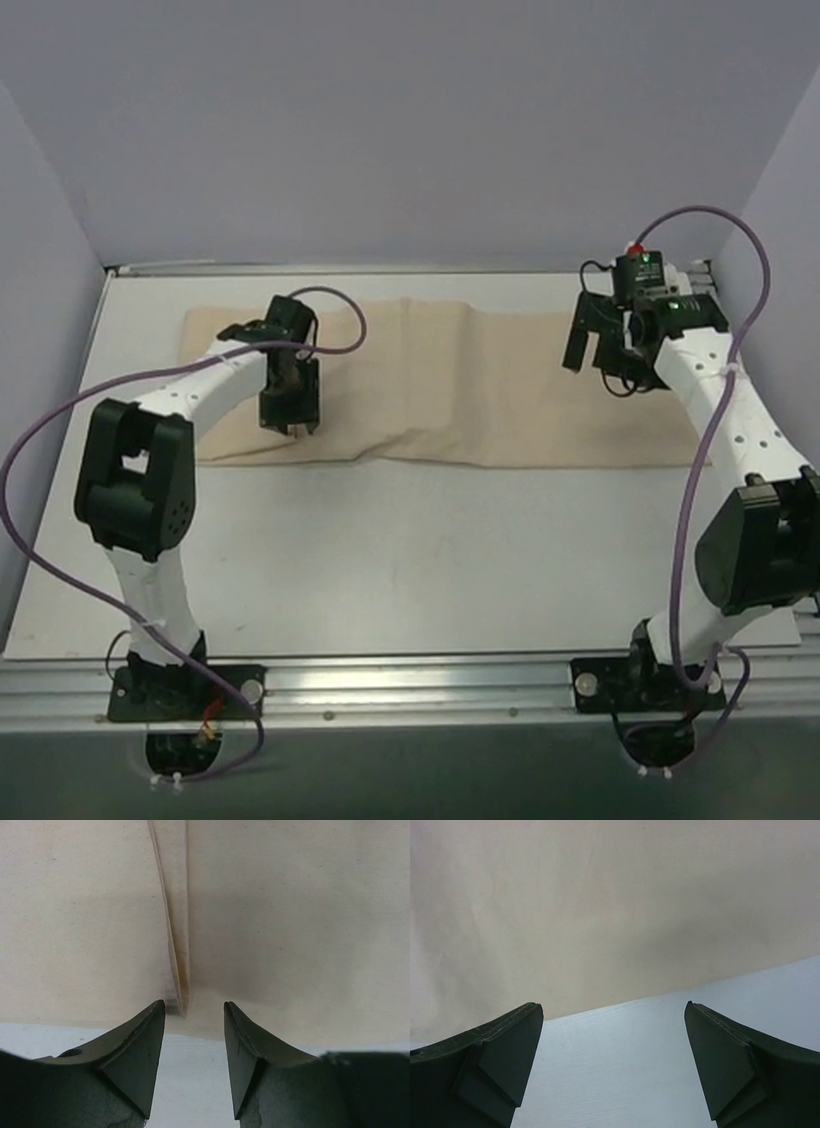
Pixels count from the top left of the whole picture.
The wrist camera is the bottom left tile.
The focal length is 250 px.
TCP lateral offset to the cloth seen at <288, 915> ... right by 0.05 meters
